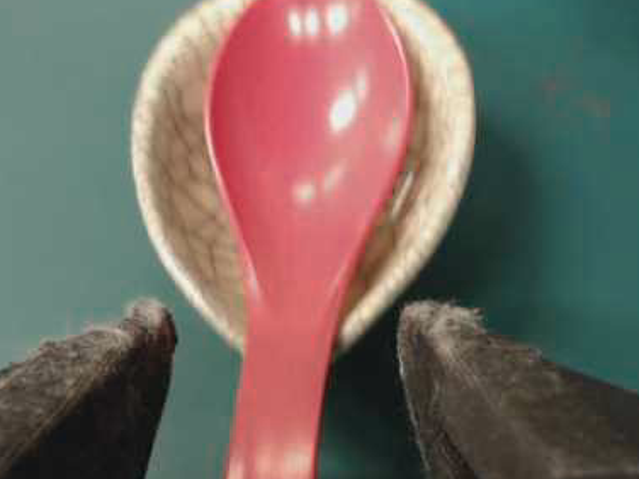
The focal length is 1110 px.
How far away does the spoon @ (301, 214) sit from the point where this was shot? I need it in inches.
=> It's about 7.6in away.
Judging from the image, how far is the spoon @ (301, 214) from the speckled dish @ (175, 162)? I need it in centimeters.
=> Around 2.7cm, point to point.
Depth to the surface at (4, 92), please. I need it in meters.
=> That's 0.250m.
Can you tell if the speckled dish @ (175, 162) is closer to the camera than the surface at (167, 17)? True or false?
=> true
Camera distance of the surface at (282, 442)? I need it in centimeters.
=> About 15.3cm from the camera.
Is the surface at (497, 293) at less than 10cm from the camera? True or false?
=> false
